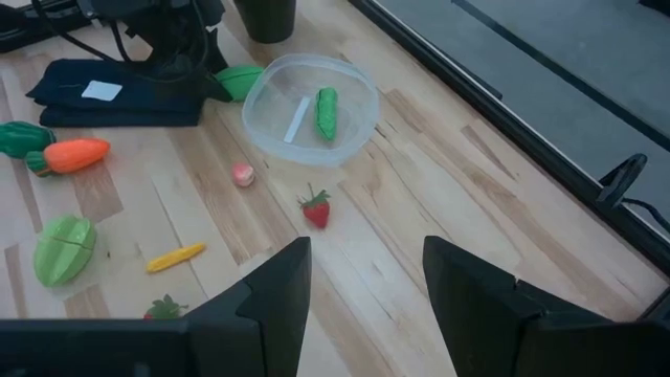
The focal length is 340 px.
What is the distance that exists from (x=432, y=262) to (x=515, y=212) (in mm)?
387

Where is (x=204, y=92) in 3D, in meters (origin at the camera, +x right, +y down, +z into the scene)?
(-0.186, -0.138, 0.480)

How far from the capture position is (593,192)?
1.398ft

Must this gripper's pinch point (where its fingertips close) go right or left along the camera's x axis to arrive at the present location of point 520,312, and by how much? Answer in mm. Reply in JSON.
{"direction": "right", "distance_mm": 22}

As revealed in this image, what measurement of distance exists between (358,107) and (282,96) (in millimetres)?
117

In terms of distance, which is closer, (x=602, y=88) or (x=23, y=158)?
(x=23, y=158)

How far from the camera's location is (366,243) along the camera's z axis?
0.407 metres

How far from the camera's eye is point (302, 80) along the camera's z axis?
51.4 centimetres

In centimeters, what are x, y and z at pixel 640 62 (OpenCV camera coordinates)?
(172.2, -72.4, 190.8)

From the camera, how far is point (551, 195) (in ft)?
1.444

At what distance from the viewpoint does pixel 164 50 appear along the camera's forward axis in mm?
440

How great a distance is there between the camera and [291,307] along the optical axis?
0.252 feet

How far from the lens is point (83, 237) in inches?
14.87

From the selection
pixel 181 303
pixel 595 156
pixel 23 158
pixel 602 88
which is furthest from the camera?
pixel 602 88

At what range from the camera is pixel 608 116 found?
67.93 inches

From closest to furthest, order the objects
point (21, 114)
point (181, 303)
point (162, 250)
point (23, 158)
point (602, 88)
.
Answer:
point (181, 303) → point (162, 250) → point (23, 158) → point (21, 114) → point (602, 88)

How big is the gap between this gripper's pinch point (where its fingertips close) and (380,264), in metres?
0.296

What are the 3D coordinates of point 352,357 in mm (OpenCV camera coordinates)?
(17, 171, 346)

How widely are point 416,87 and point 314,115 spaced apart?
6.76 inches

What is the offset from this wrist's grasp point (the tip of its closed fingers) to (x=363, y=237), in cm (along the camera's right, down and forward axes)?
(2.3, 3.8, 30.2)

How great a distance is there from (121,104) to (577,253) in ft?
2.112

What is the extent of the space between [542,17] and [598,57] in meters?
0.422

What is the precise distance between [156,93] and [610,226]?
64.6 centimetres

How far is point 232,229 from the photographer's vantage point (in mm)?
414

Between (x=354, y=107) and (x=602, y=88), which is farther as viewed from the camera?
(x=602, y=88)

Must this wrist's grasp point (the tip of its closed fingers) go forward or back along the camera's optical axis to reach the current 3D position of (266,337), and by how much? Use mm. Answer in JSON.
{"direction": "back", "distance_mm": 49}

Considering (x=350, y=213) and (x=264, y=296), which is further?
(x=350, y=213)
